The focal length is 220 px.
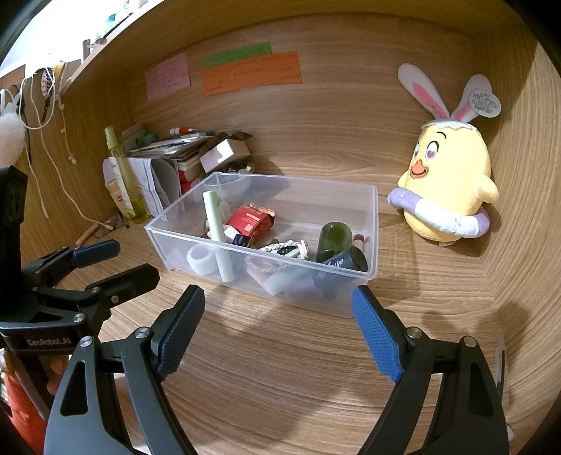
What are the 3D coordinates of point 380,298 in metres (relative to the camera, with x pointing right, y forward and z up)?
(0.116, 0.212, -0.074)

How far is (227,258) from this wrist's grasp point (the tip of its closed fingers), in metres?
0.09

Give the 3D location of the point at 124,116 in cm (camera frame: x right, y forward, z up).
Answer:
(-41.7, 42.0, 32.0)

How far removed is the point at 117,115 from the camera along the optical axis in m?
0.40

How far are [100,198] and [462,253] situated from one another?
759 millimetres

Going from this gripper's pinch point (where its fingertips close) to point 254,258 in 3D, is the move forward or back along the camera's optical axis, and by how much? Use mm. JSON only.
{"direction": "forward", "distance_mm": 62}

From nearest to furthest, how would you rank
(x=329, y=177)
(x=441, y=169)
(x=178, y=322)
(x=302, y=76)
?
(x=178, y=322) < (x=441, y=169) < (x=302, y=76) < (x=329, y=177)

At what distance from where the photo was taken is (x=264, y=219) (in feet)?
1.01

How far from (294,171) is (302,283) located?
288 millimetres

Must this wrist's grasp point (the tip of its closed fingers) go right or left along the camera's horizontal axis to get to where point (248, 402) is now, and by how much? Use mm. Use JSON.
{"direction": "left", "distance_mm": 25}

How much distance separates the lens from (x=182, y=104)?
1.308 ft

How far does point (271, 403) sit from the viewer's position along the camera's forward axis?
0.14 meters

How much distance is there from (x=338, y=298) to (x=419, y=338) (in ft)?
0.40

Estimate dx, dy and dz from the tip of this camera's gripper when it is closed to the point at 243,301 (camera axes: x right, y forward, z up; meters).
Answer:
(-0.039, 0.105, -0.042)

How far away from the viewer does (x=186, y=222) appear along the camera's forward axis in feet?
0.96

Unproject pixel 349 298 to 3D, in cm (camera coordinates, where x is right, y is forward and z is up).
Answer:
(6.5, 17.8, -5.8)

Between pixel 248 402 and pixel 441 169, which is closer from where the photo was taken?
pixel 248 402

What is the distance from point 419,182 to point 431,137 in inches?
2.66

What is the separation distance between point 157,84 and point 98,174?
0.27m

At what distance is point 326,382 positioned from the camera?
151mm

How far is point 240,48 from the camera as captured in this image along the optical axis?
292 mm

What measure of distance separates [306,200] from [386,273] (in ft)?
0.50

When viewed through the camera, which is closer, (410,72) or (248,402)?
(248,402)

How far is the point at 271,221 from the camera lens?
1.061 feet

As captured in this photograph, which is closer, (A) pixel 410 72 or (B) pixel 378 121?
(A) pixel 410 72

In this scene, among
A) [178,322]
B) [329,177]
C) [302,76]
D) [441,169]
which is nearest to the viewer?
[178,322]

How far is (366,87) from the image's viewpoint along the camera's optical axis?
27.9cm
